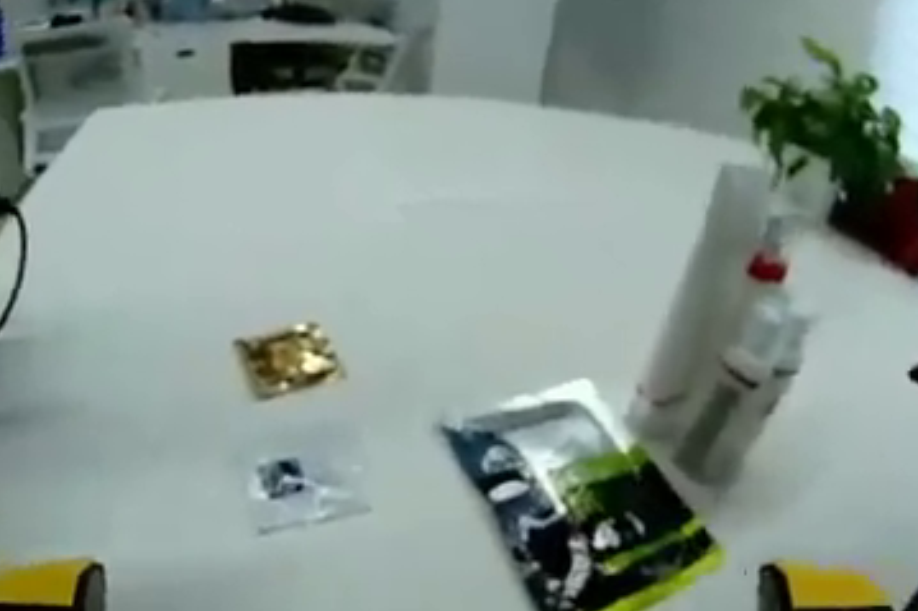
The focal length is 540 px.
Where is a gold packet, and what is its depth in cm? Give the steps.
Pixel: (282, 359)
Endpoints: (243, 372), (330, 349)
Apparent size = √((330 − 243)² + (372 − 349)²) = 90 px
Physical size ≈ 6.2 cm
Distance = focal length × physical size ÷ apparent size = 540 × 6.2 ÷ 90 = 37.2 cm
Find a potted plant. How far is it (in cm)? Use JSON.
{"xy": [842, 139], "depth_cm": 75.2}
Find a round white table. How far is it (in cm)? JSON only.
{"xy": [369, 228], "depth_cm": 54.3}
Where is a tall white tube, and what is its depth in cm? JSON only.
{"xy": [707, 292], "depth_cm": 27.2}
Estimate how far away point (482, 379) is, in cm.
37.1
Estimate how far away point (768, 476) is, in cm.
31.8
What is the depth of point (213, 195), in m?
0.572
